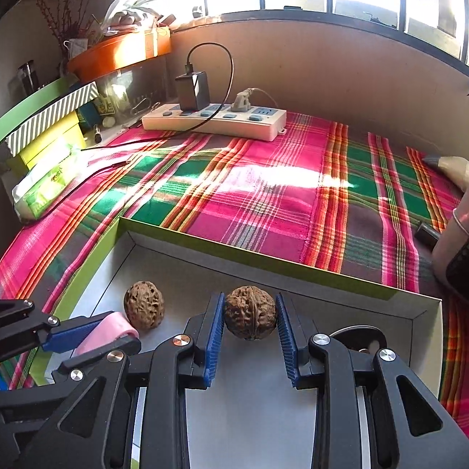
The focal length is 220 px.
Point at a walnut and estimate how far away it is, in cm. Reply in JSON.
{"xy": [250, 310], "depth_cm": 10.4}
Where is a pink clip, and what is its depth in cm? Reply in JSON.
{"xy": [114, 326], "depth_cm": 10.9}
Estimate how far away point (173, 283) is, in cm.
15.5
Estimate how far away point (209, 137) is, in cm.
29.6
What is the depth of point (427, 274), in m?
0.148
